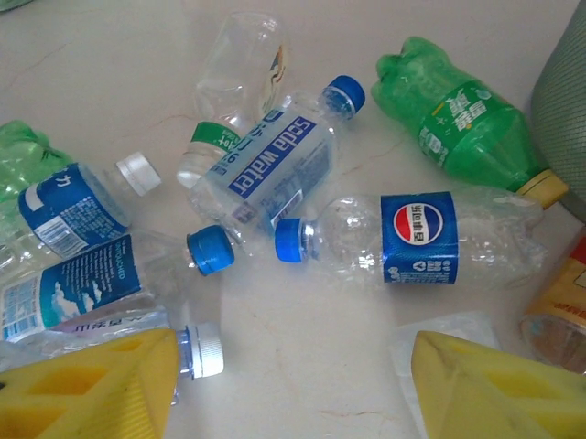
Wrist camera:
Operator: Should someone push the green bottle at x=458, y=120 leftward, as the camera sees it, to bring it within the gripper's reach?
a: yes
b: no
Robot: a
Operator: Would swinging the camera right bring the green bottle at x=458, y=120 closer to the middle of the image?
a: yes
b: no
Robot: a
